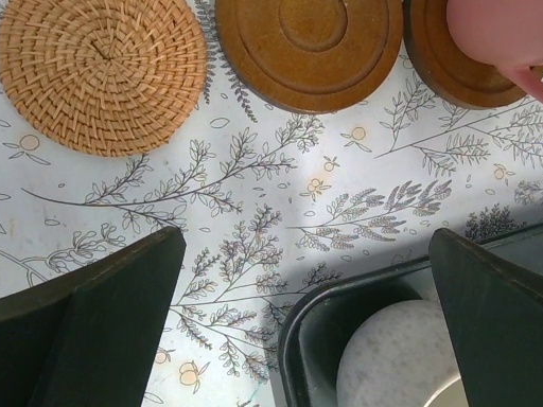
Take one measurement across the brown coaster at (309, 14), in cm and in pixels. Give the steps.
Physical span ≈ 10.7 cm
Edge pixels: (216, 18), (401, 18)
Span in the image = 401 - 216 = 185 px
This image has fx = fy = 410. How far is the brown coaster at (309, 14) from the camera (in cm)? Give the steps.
Distance from the camera = focal length * physical span / span in the image = 410 * 10.7 / 185 = 23.7 cm
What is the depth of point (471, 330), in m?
0.112
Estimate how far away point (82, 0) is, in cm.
20.1
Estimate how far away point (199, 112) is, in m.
0.226
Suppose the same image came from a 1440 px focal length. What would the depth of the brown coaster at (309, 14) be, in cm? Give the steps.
Distance from the camera = focal length * physical span / span in the image = 1440 * 10.7 / 185 = 83.3 cm
